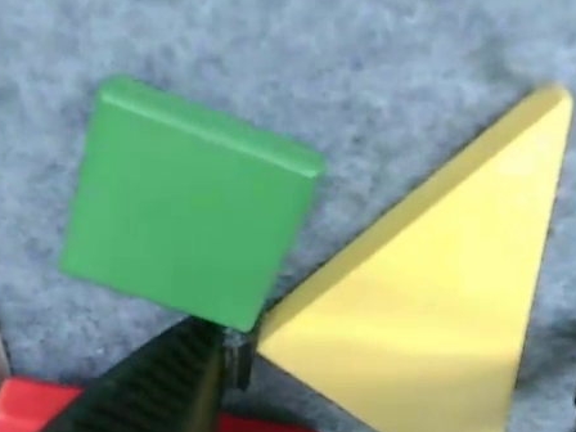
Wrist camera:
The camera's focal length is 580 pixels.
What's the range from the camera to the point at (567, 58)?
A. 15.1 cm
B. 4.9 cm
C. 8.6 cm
C.
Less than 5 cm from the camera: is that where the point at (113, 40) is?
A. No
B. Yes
A.
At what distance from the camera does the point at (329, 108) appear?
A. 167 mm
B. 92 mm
B.
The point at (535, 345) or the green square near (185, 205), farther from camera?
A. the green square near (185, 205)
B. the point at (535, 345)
B.
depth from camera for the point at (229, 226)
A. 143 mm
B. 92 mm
B.
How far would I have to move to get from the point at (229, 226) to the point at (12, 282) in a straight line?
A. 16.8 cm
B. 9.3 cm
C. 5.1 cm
C.
